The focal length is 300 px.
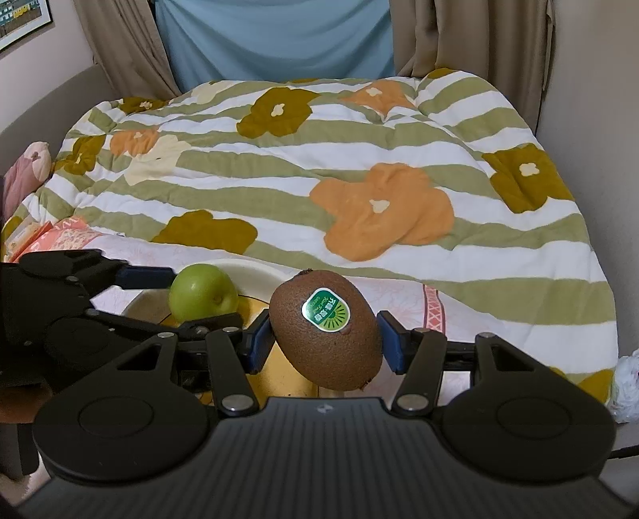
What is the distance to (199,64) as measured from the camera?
1.244m

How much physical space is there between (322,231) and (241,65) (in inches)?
46.33

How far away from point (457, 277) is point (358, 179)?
0.961 ft

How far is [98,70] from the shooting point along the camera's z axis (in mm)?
1042

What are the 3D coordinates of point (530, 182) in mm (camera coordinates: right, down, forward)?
(445, -141, 518)

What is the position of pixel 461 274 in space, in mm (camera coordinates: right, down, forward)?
(222, 43, 441)

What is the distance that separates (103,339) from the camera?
0.103 meters

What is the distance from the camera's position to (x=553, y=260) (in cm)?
37.5

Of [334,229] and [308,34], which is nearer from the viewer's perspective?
[334,229]

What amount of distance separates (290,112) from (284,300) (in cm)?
75.7

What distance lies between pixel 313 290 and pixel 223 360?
5.6cm

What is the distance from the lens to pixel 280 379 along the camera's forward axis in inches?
7.56

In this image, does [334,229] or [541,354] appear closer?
[541,354]

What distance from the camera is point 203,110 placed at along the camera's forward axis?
3.177ft

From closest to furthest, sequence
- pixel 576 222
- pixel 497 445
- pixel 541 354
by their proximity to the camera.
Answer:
1. pixel 497 445
2. pixel 541 354
3. pixel 576 222

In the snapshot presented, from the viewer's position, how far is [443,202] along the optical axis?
0.520 meters

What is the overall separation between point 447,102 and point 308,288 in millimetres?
866

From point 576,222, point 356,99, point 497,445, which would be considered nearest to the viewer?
point 497,445

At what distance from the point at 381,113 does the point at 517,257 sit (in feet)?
1.865

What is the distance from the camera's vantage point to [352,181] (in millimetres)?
612

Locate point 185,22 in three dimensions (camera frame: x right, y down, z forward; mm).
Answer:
(-689, -1128, 1052)

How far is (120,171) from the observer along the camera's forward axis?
2.714 ft
